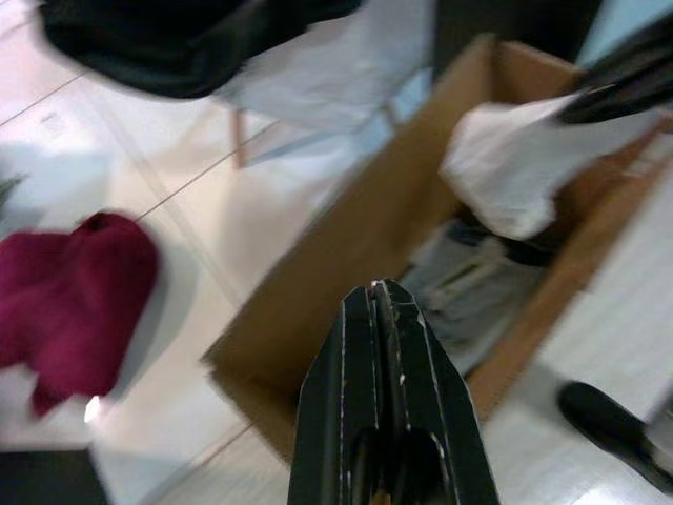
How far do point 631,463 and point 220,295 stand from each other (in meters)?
0.68

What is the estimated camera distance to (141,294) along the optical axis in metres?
0.79

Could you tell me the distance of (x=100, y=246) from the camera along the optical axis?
75.0 cm

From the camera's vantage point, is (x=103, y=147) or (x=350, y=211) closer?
(x=350, y=211)

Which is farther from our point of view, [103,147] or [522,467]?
[103,147]

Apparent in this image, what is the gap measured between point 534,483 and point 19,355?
2.619ft

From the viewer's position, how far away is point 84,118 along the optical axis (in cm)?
104.6

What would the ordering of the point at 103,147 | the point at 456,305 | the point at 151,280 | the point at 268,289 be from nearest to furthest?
the point at 268,289, the point at 456,305, the point at 151,280, the point at 103,147

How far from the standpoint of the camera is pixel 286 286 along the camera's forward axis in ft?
1.22

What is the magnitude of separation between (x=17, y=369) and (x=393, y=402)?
0.94 meters

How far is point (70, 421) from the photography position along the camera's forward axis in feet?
2.38

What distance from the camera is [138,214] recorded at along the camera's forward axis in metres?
0.91

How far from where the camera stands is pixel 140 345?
2.553 ft

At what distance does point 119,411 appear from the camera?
722 millimetres

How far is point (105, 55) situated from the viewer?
468 millimetres

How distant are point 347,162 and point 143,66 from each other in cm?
46.6

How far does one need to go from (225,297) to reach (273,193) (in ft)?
0.76

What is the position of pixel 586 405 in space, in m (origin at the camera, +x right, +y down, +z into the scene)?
(0.345, 0.217, 0.597)

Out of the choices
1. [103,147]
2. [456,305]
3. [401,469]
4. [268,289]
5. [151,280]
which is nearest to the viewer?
[401,469]

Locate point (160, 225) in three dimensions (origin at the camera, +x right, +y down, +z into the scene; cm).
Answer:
(-36.7, -5.0, 88.5)

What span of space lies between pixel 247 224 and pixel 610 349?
0.66 meters

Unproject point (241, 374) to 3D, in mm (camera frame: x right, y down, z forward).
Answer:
(-88, 112, 387)

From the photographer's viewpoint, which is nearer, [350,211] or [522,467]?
[350,211]
